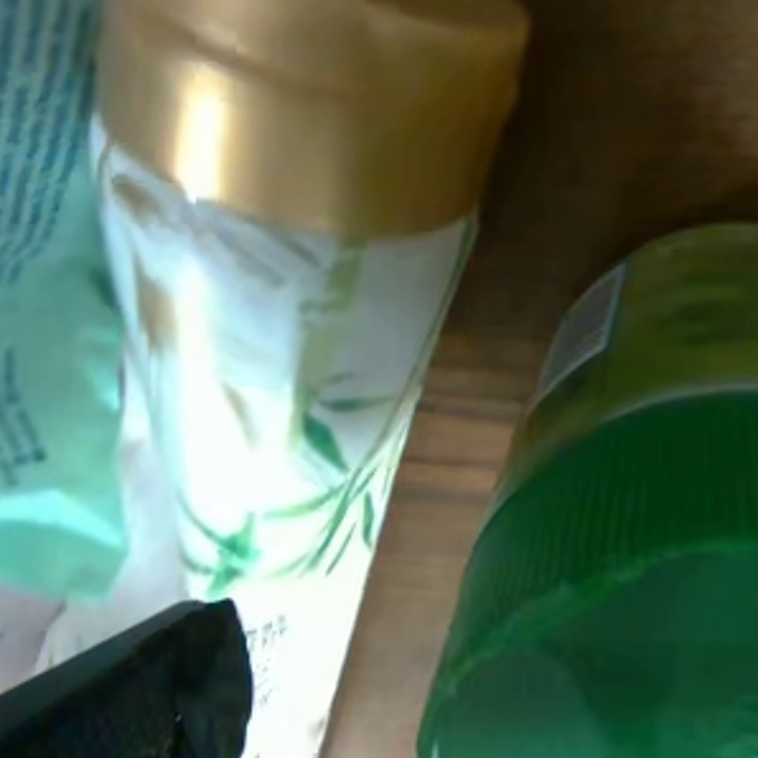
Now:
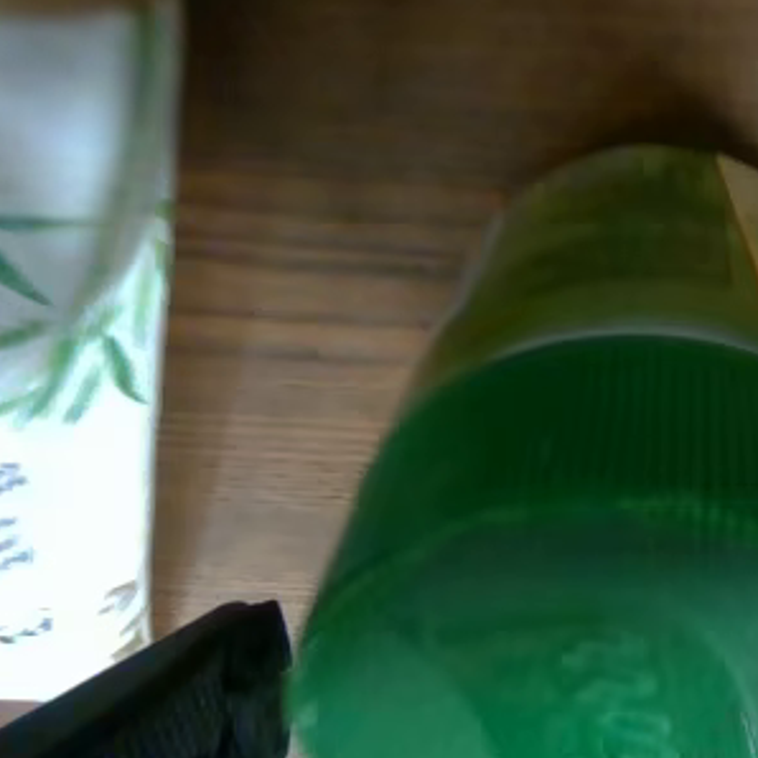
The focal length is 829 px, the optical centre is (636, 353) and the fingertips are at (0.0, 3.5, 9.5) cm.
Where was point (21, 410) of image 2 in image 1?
[304, 565]
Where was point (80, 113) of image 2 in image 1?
[408, 311]
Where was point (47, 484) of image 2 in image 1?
[295, 633]
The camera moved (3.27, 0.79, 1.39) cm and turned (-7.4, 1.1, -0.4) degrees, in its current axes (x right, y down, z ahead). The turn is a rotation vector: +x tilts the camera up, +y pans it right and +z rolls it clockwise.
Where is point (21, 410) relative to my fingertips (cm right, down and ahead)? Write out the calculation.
Same point in image 1: (304, 565)
Lens distortion: small
Without the rotation = (304, 565) rotated by (7.4, -1.1, 0.4) degrees = (293, 453)
Disparity in x = 293 - 21 = 272 px
Pixels from centre = 293 - 636 = -343 px
Depth = (focal length * move right - pixels from centre * move ahead) / disparity = (829 * 3.27 - (-343) * 1.39) / 272 = (2710.83 - (-476.77)) / 272 = 3187.6 / 272 = 11.7 cm
Right of the camera = (x - centre x) * depth / focal length = (21 - 636) * 11.7 / 829 = -8.7 cm
Down from the camera = (y - centre y) * depth / focal length = (410 - 353) * 11.7 / 829 = 0.8 cm
Offset = (right, down, depth) - fingertips = (-8.7, 0.8, 11.7) - (0.0, 3.5, 9.5) = (-8.7, -2.7, 2.2) cm
Between the fingers? no
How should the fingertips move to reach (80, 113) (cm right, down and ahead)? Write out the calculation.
Same point in image 1: (408, 311)
Lens distortion: small
Without the rotation = (408, 311) rotated by (7.4, -1.1, 0.4) degrees = (388, 200)
Disparity in x = 388 - 80 = 308 px
Pixels from centre = 388 - 636 = -248 px
Depth = (focal length * move right - pixels from centre * move ahead) / disparity = (829 * 3.27 - (-248) * 1.39) / 308 = (2710.83 - (-344.72)) / 308 = 3055.55 / 308 = 9.9 cm
Right of the camera = (x - centre x) * depth / focal length = (80 - 636) * 9.9 / 829 = -6.6 cm
Down from the camera = (y - centre y) * depth / focal length = (113 - 353) * 9.9 / 829 = -2.9 cm
Offset = (right, down, depth) - fingertips = (-6.6, -2.9, 9.9) - (0.0, 3.5, 9.5) = (-6.6, -6.4, 0.4) cm
Between the fingers? no
